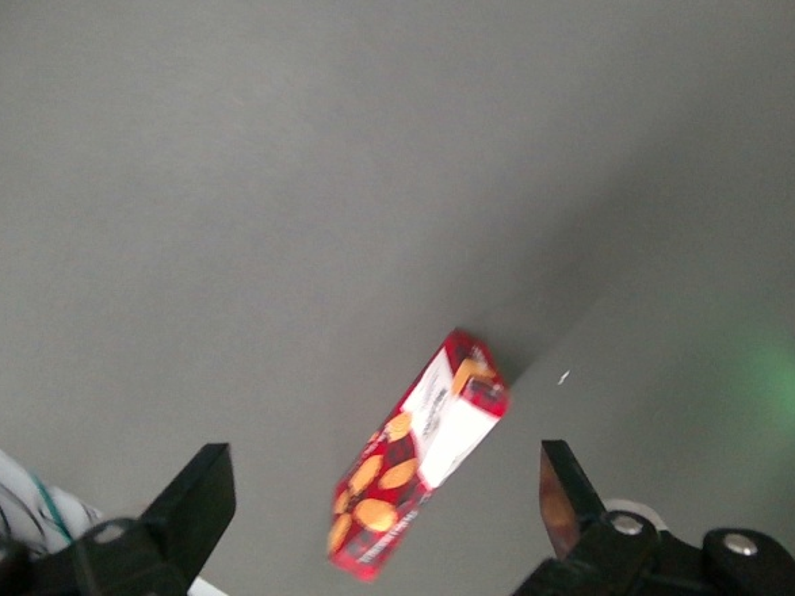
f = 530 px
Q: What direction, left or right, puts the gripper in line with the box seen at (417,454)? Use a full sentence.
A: The side of the gripper that the box seen at (417,454) is on is the right.
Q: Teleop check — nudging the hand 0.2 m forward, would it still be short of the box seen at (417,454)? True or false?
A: True.
